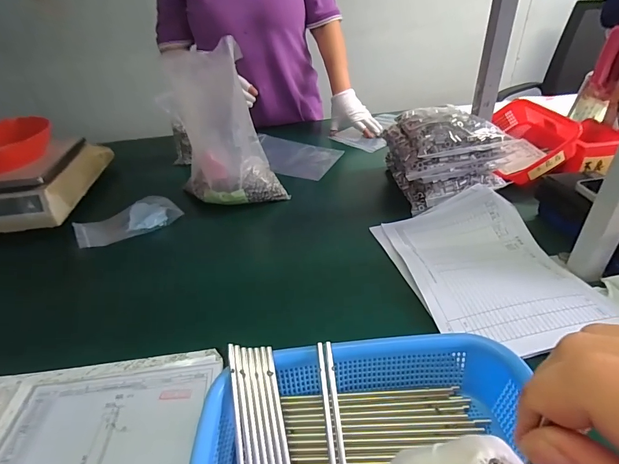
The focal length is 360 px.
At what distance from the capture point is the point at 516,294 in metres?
0.461

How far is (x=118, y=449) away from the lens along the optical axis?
350 millimetres

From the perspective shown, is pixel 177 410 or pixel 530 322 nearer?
pixel 177 410

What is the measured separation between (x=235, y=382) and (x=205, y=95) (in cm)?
52.1

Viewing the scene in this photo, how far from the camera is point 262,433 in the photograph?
0.313 meters

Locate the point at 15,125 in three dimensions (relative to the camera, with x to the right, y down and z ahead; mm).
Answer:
(-601, -218, 738)

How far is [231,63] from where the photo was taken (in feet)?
2.051

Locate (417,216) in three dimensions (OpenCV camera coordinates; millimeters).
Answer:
(189, -27, 629)

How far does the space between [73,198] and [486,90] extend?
79.4 cm

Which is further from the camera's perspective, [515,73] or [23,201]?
[515,73]

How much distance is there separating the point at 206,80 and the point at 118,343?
2.463ft

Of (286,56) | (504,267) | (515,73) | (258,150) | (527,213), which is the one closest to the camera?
(504,267)

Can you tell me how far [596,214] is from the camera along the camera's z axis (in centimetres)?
44.5

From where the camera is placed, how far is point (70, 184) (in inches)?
27.02

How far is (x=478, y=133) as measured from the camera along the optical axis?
0.579 metres

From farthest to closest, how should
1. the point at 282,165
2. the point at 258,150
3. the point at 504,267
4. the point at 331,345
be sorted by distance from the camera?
the point at 282,165 > the point at 258,150 > the point at 504,267 > the point at 331,345

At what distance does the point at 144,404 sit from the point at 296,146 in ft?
2.185

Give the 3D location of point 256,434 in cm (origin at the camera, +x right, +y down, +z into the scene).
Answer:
(-4.6, 17.4, 31.1)

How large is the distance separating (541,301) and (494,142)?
260 millimetres

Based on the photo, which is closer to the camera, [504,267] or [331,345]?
[331,345]

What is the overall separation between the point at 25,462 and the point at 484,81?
81.4 centimetres

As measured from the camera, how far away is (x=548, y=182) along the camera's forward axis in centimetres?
57.3

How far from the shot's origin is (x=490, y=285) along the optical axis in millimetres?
481
